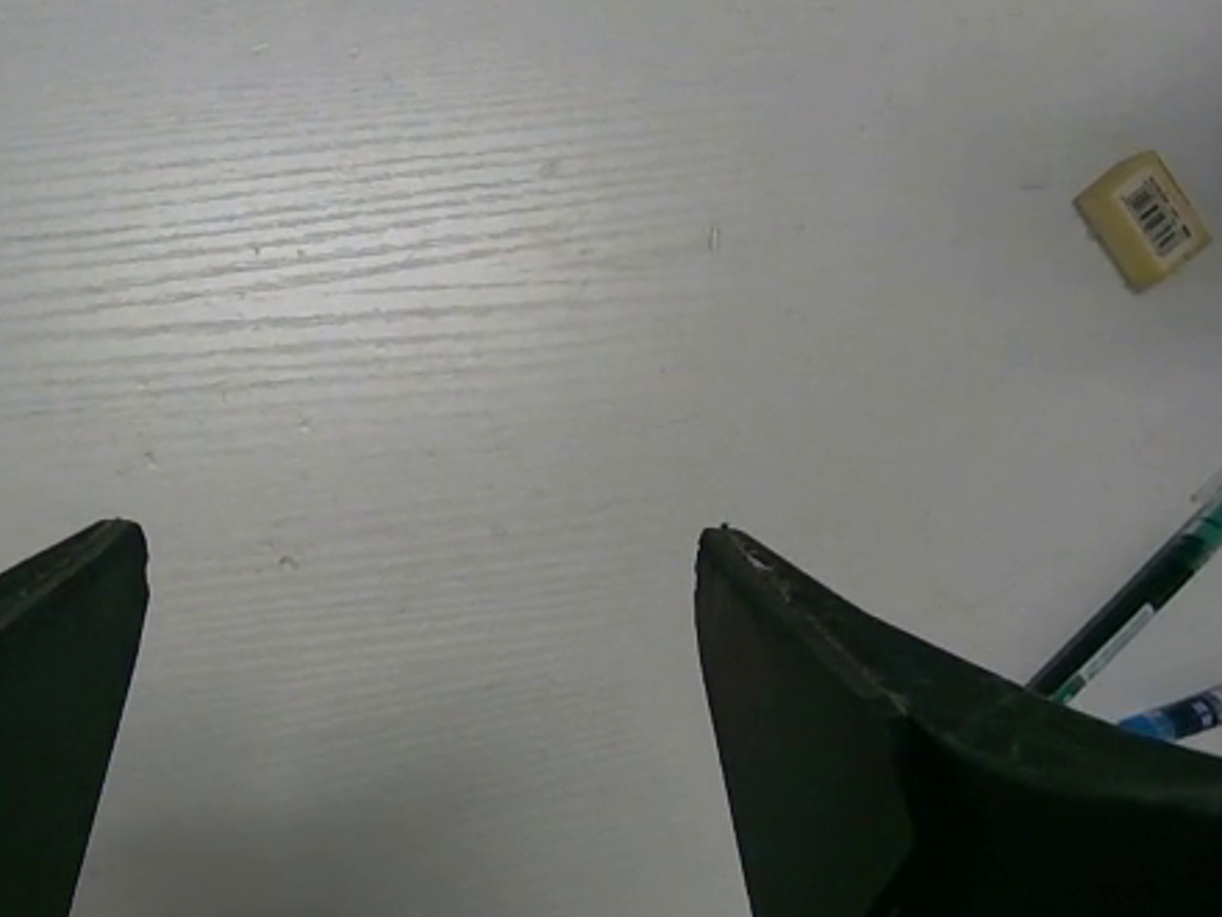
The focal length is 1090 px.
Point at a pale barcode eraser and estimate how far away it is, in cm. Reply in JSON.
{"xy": [1137, 209], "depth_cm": 30.8}
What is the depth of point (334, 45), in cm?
28.3
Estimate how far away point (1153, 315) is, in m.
0.321
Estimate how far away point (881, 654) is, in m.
0.097
